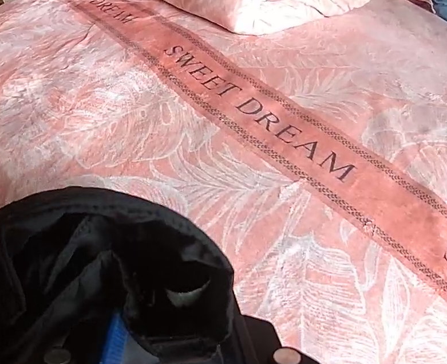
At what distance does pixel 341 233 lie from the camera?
16.21 inches

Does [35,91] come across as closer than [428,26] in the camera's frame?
Yes

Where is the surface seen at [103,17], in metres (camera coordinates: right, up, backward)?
(-0.282, 0.413, -0.766)

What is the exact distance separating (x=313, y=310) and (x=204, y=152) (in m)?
0.253

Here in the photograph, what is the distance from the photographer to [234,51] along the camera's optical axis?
673mm

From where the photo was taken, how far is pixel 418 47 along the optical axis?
79.0cm

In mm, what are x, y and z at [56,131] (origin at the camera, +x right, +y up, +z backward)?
(-255, 83, -498)

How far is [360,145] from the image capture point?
1.708 feet

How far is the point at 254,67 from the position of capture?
64.0cm

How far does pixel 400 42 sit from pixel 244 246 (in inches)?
29.10

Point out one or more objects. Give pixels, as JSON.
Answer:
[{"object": "pants", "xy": [79, 277]}]

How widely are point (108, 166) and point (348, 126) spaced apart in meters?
0.379

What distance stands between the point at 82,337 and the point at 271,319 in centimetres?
29.4

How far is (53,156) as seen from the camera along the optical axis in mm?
467

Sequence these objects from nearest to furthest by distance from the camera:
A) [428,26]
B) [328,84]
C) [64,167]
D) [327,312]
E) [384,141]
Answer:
[327,312] → [64,167] → [384,141] → [328,84] → [428,26]

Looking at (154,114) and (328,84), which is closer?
(154,114)

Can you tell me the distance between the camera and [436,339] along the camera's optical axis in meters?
0.330

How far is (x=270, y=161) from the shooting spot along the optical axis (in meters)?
0.481
